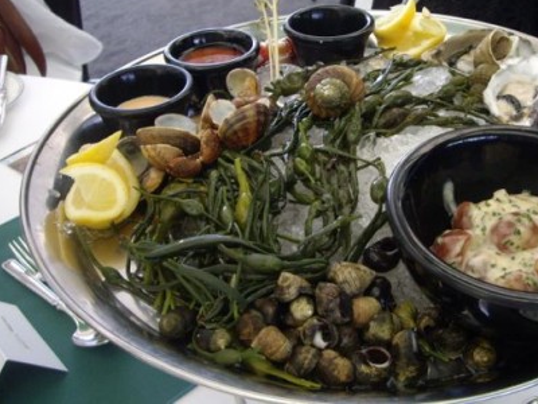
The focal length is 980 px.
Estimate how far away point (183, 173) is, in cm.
68.4
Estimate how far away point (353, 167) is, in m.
0.688
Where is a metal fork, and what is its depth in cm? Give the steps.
Location: (47, 294)
Endpoints: (8, 244), (96, 345)
Size in the image = sqrt((96 - 8)^2 + (345 - 244)^2) = 134 px
True size: about 10.3 cm
Depth = focal length * true size / size in the image = 980 * 10.3 / 134 = 75.3 cm
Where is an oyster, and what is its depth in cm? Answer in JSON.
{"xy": [521, 89], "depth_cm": 74.2}
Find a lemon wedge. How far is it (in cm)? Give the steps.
Location: (127, 179)
Endpoints: (117, 150), (132, 212)
Size in the image = sqrt((132 - 117)^2 + (212 - 150)^2) = 64 px
True size: about 4.4 cm
Depth = focal length * true size / size in the image = 980 * 4.4 / 64 = 67.4 cm
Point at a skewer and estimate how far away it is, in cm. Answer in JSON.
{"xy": [271, 27], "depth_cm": 87.9}
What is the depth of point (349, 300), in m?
0.595
